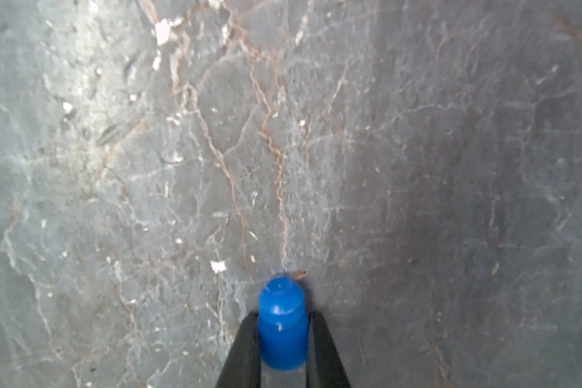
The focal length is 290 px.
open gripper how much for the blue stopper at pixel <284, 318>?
15 millimeters

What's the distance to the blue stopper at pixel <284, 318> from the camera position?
86 millimeters

